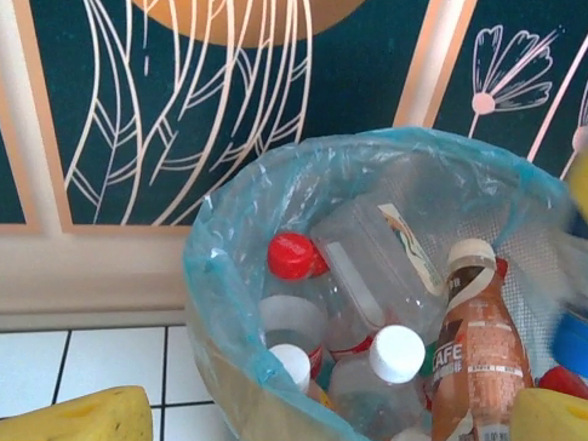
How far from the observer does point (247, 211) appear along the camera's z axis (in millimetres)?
298

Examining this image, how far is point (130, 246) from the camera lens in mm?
524

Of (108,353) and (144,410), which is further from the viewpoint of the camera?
(108,353)

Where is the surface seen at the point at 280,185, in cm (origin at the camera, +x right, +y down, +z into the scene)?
(-0.8, -2.3, 32.6)

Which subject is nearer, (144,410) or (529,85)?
(144,410)

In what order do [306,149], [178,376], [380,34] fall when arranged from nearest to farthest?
1. [306,149]
2. [380,34]
3. [178,376]

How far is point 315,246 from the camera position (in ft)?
1.099

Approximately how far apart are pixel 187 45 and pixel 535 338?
353mm

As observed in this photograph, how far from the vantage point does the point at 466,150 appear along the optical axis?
1.145 ft

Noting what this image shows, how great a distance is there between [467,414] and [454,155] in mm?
185

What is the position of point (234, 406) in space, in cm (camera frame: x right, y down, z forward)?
(-2.4, 7.6, 19.4)

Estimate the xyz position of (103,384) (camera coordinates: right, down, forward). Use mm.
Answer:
(-189, 164, 482)

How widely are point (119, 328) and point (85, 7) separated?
32.7 cm

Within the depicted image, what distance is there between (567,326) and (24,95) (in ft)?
1.388

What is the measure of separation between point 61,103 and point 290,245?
0.801ft

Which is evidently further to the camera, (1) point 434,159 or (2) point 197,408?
(2) point 197,408

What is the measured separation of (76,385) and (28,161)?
22.0cm

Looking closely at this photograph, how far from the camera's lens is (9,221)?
18.91 inches

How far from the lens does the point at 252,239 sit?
308 millimetres

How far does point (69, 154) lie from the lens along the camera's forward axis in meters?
0.446

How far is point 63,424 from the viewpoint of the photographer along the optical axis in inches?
2.97

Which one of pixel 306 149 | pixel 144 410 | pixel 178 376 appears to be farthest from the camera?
pixel 178 376

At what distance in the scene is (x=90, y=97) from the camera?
1.362 ft
